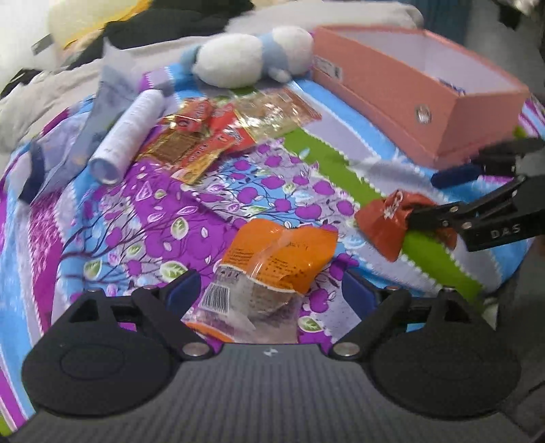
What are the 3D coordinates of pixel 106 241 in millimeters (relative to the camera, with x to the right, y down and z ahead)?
(-183, 31, 237)

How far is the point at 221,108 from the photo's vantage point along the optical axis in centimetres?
37.3

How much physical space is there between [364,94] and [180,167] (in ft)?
0.94

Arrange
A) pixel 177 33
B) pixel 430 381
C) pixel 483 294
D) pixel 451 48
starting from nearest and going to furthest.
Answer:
pixel 430 381 → pixel 483 294 → pixel 451 48 → pixel 177 33

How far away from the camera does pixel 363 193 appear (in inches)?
10.43

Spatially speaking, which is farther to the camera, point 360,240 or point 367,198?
point 367,198

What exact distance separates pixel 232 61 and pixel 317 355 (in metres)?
0.45

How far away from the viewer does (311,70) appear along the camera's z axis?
437mm

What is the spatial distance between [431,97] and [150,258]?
0.35 metres

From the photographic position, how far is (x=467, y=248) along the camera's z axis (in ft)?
0.44

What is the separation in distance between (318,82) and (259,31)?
0.885 ft

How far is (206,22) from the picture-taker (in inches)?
23.15

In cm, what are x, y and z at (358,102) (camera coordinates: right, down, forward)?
(13.4, -17.3, 35.5)

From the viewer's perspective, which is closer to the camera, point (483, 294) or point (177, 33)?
point (483, 294)

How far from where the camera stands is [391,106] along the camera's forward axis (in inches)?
11.63

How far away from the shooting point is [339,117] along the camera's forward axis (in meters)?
0.36

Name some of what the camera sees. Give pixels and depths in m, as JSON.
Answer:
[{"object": "orange packet", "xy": [272, 263], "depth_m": 0.179}]

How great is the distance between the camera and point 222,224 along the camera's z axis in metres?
0.24
